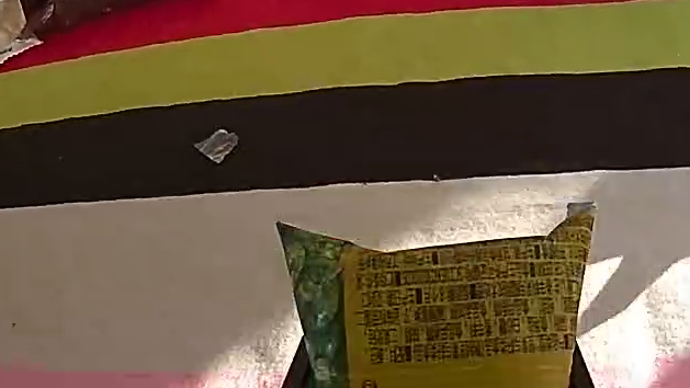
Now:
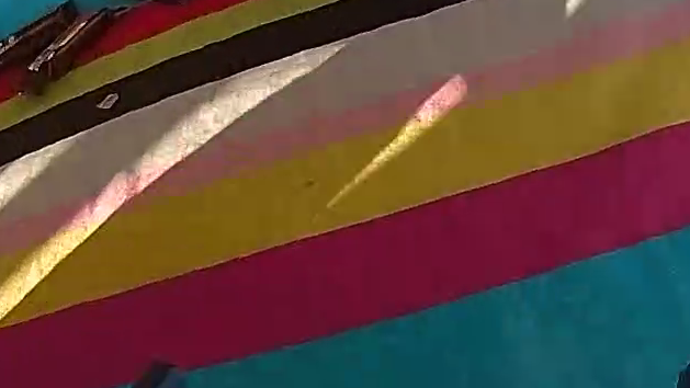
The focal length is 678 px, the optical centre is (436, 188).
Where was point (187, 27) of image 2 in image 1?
[358, 28]
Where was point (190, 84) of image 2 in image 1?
[377, 168]
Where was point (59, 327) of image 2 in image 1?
out of view
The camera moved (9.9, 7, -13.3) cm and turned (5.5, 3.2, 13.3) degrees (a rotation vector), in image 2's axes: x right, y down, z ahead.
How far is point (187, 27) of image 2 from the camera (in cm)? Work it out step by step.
Same point in image 1: (358, 28)
Lens distortion: too large to triangulate
Estimated depth: about 38.0 cm
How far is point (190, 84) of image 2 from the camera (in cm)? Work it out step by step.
Same point in image 1: (377, 168)
Lens distortion: too large to triangulate
Estimated depth: about 32.5 cm
